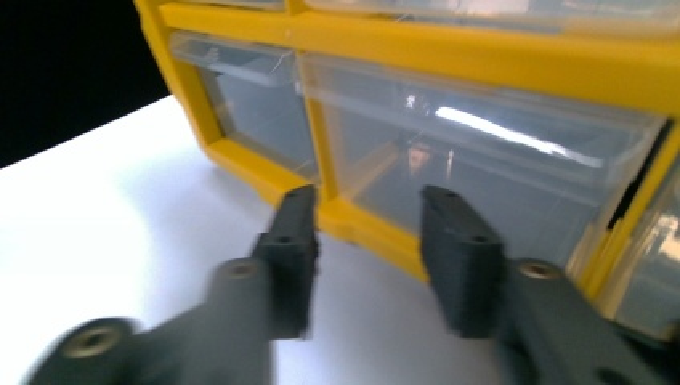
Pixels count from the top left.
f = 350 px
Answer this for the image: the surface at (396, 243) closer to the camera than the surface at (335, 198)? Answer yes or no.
yes
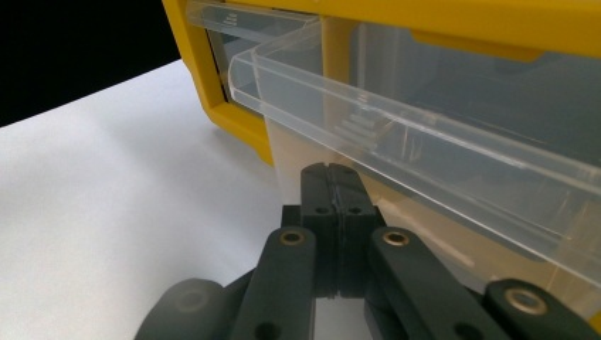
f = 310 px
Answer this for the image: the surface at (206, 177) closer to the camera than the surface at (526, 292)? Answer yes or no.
no
